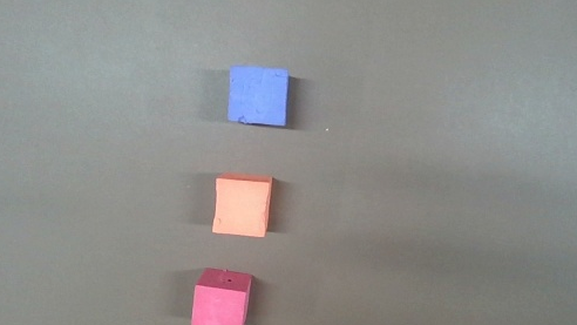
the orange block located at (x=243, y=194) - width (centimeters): 6
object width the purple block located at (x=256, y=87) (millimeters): 59
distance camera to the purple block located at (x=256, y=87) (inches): 19
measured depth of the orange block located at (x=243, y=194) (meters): 0.50
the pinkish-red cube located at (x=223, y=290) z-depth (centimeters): 53
